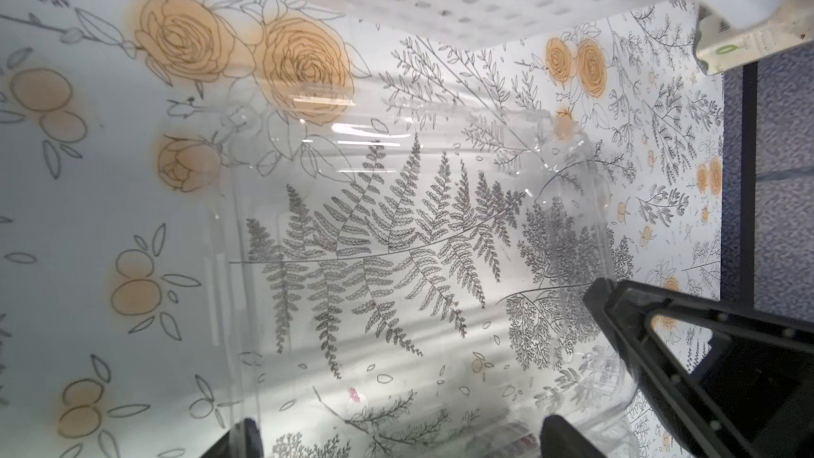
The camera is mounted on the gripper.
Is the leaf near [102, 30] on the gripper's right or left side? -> left
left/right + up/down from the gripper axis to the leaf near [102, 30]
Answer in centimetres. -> 9.1 cm left and 10.1 cm up
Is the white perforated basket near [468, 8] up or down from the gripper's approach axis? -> up
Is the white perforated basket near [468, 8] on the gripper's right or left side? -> right
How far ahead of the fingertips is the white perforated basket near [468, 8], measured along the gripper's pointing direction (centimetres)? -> 9.6 cm
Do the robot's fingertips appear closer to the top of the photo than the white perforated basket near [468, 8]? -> no
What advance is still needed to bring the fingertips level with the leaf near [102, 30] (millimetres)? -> 53 mm
